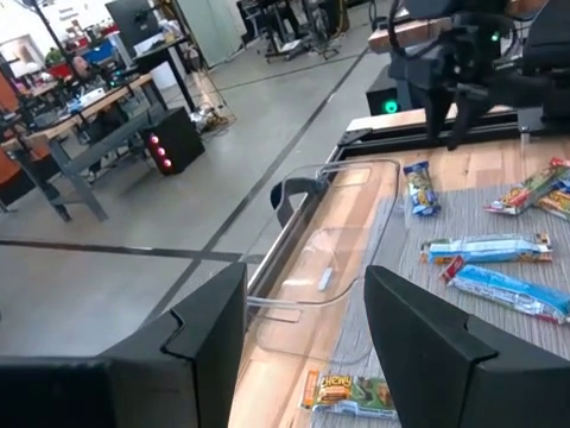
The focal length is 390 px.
(1) distance camera the point at (502, 125)
Use meters.
Solution: 0.68 meters
(2) Which one's nearer, the point at (111, 282) or the point at (213, 181)?
Solution: the point at (111, 282)
(3) From this vantage point, how far off is the point at (219, 237) (meters)?
Solution: 2.48 meters
(4) what depth is the point at (77, 271) at
Use meters.
Solution: 2.71 meters
(5) Is the point at (89, 250) at less than 2 meters from the camera? Yes or no?
Solution: no
